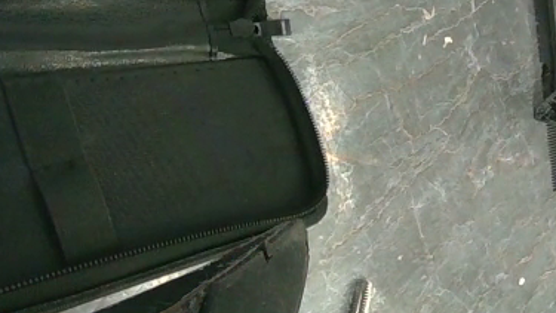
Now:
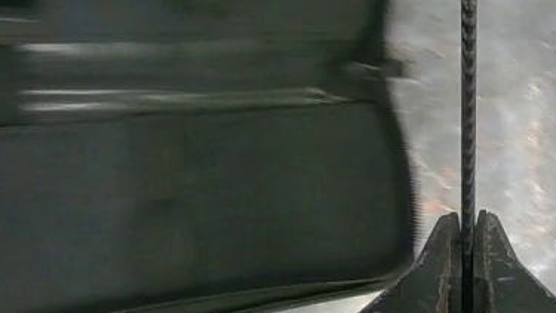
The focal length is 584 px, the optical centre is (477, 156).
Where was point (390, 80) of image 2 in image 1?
[272, 37]
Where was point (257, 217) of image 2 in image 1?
[167, 173]
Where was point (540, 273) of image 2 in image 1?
[419, 211]
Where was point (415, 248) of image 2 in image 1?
[322, 189]
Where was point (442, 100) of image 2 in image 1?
[317, 56]
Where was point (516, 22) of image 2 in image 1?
out of view
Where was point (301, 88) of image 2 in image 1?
[190, 45]
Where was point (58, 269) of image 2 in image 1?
out of view
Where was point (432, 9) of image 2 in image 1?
out of view
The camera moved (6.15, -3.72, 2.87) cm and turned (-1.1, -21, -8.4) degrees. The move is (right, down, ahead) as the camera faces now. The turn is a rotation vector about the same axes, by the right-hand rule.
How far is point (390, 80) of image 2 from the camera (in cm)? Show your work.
Same point in image 1: (272, 37)
Lens distortion: small
Corrected for the turn = (272, 37) rotated by (1.1, 21, 8.4) degrees = (512, 20)
Disparity in x = 512 - 390 = 122 px
Pixels from centre = 512 - 477 = 35 px
Depth = (focal length * move right - pixels from centre * move ahead) / disparity = (584 * 6.15 - 35 * 2.87) / 122 = (3591.6 - 100.45) / 122 = 3491.15 / 122 = 28.6 cm
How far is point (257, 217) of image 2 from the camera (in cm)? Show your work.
Same point in image 1: (167, 173)
Lens distortion: small
Corrected for the turn = (167, 173) rotated by (1.1, 21, 8.4) degrees = (407, 135)
Disparity in x = 407 - 257 = 150 px
Pixels from centre = 407 - 477 = -70 px
Depth = (focal length * move right - pixels from centre * move ahead) / disparity = (584 * 6.15 - (-70) * 2.87) / 150 = (3591.6 - (-200.9)) / 150 = 3792.5 / 150 = 25.3 cm
